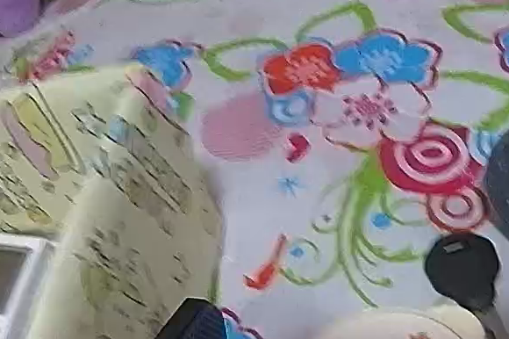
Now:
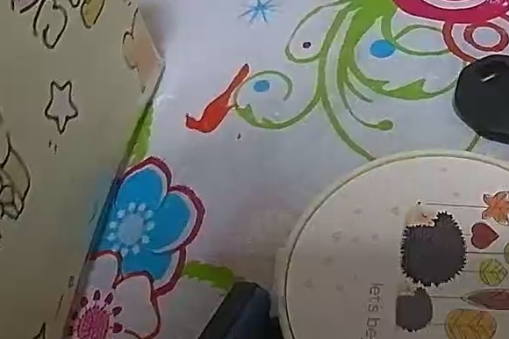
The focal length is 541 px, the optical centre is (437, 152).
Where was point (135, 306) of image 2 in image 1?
out of view
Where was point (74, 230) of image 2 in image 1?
out of view
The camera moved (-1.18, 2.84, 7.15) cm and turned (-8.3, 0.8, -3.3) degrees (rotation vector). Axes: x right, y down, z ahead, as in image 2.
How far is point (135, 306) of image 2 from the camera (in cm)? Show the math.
Same point in image 1: out of view, so can't triangulate
Estimated depth ~ 11.8 cm
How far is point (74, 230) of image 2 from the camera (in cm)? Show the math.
Same point in image 1: out of view, so can't triangulate
Estimated depth ~ 11.5 cm
